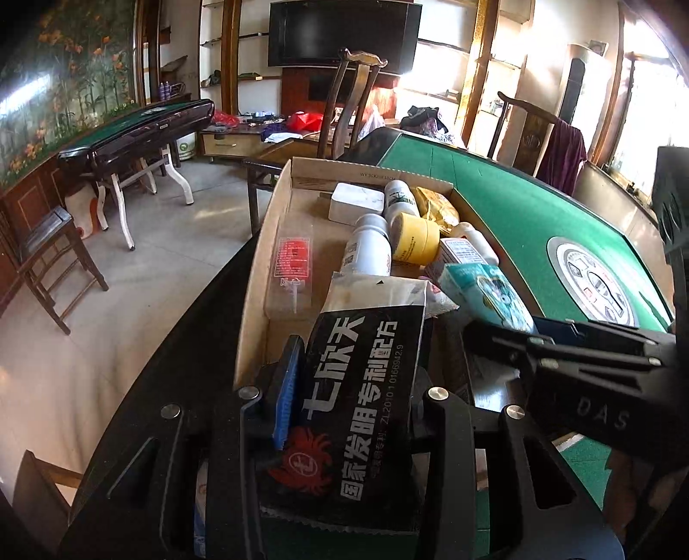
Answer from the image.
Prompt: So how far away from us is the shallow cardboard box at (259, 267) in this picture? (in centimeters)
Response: 15.8cm.

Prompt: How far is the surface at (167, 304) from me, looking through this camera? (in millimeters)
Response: 1067mm.

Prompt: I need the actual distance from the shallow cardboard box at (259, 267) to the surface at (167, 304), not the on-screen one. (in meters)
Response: 1.198m.

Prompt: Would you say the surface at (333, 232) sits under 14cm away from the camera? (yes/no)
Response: No.

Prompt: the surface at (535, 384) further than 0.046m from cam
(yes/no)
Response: Yes.

